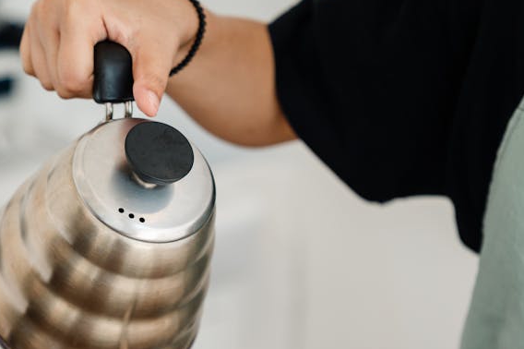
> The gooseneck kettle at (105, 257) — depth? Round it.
Roughly 1.14 meters
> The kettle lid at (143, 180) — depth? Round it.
Roughly 1.12 meters
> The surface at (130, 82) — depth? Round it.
Roughly 1.20 meters
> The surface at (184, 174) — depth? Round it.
Roughly 1.11 meters
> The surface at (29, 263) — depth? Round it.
Roughly 1.17 meters
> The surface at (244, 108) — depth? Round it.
Roughly 1.46 meters
